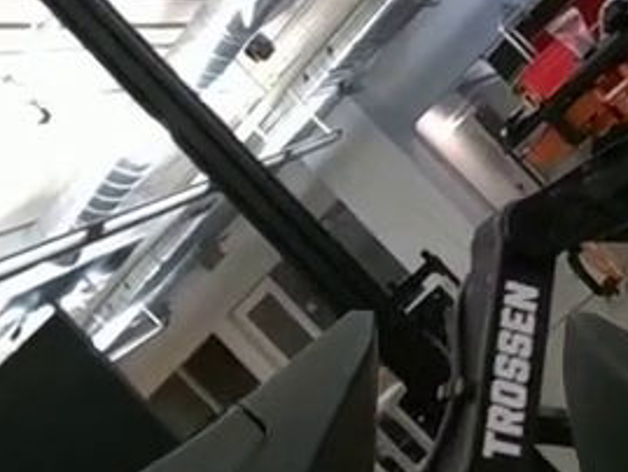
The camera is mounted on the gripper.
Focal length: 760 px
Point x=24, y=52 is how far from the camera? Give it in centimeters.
359.9
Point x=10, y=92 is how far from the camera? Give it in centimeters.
375.5
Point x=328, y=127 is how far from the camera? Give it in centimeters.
550.6
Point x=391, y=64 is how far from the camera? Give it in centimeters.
527.5
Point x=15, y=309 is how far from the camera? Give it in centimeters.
506.4
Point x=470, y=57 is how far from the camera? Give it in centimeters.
507.5
